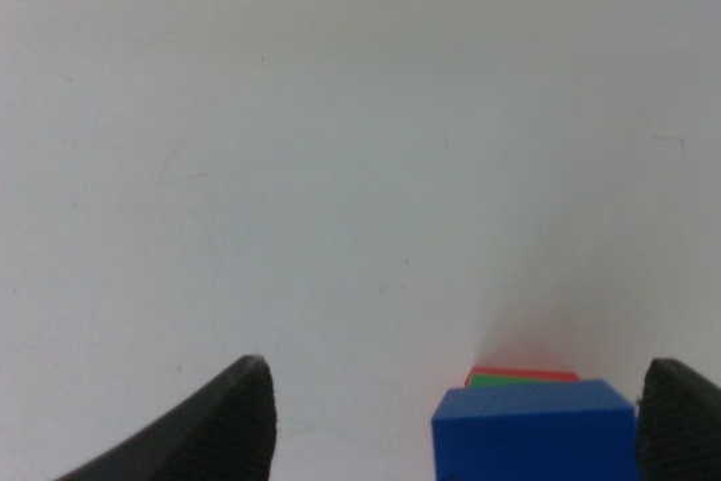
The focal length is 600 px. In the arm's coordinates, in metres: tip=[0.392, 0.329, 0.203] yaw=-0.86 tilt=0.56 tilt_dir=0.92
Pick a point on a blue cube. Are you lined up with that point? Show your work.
Blue cube: pixel (532, 428)
Where the gripper would land: (481, 381)
Error right in the picture ≈ 0.018 m
Error up in the picture ≈ -0.009 m
Picture right, in the arm's axes = (cos(yaw), sin(yaw)) = (cos(-0.86), sin(-0.86)) = (0.652, -0.758)
Picture up, in the arm's axes = (-sin(yaw), cos(yaw)) = (0.758, 0.652)
Move = error right · picture right + error up · picture up = 0.018 · (0.652, -0.758) + (-0.009) · (0.758, 0.652) = (0.005, -0.020) m
New position = tip + move = (0.392, 0.329) + (0.005, -0.020) = (0.397, 0.309) m
Distance to move = √(0.005² + (-0.020)²) = 0.021 m
Lined up (within 0.02 m)? 0.021 ≥ 0.02, so no
